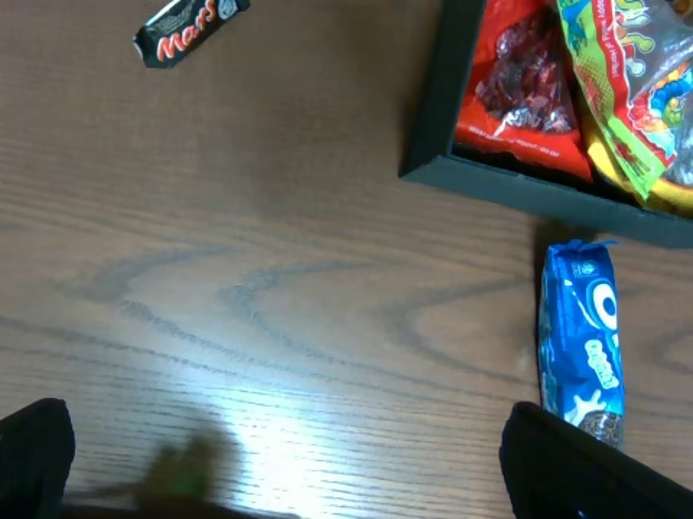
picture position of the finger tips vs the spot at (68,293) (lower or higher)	Lower.
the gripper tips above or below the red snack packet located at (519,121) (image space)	Below.
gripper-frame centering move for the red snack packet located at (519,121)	Right: 14.7 centimeters, then up: 2.2 centimeters.
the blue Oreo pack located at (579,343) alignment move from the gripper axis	Right: 19.1 centimeters, then down: 10.8 centimeters.
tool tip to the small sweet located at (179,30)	28.2 centimeters.
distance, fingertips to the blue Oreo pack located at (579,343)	28.0 centimeters.
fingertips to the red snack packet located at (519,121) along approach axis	22.9 centimeters.
